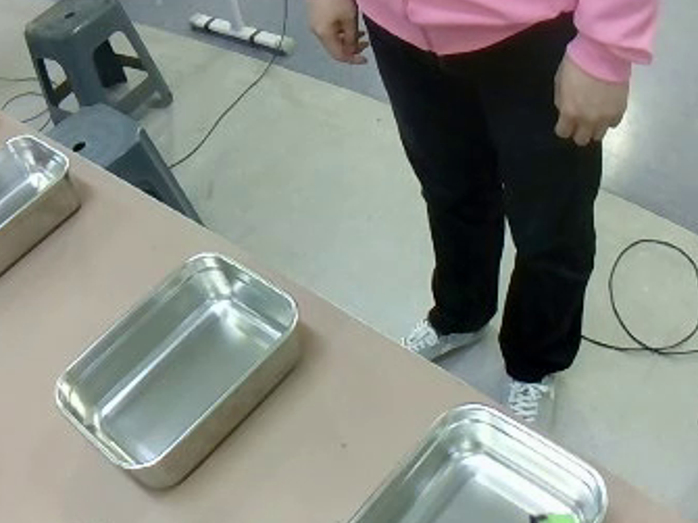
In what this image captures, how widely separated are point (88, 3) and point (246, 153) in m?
0.742

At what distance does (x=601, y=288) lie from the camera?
1693 mm

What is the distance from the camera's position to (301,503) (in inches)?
20.39

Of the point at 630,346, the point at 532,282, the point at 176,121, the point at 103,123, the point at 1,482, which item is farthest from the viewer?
the point at 176,121

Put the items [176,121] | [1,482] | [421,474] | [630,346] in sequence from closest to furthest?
[421,474] < [1,482] < [630,346] < [176,121]

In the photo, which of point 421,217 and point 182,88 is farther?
point 182,88

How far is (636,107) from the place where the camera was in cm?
209.7

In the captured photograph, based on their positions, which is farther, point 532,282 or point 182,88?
point 182,88

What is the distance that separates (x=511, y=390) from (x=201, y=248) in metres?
0.984

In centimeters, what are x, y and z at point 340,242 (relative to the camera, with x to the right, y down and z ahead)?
(-2.1, -4.9, 195.3)

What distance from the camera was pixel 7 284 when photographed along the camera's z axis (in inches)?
28.35

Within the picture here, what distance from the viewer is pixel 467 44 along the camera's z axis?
86.7 cm

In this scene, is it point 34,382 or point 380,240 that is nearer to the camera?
point 34,382

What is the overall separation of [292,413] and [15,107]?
2.613 m

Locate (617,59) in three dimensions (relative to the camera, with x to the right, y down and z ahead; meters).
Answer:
(0.290, -0.220, 0.754)

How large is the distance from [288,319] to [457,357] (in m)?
1.100

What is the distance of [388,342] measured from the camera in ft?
1.971

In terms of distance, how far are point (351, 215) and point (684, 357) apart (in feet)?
3.073

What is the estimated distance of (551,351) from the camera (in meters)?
1.419

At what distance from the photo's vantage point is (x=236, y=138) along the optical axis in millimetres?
2331

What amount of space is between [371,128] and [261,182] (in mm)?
375

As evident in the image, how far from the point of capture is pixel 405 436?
0.541m

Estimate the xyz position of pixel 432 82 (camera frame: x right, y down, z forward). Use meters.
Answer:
(0.121, -0.257, 1.051)
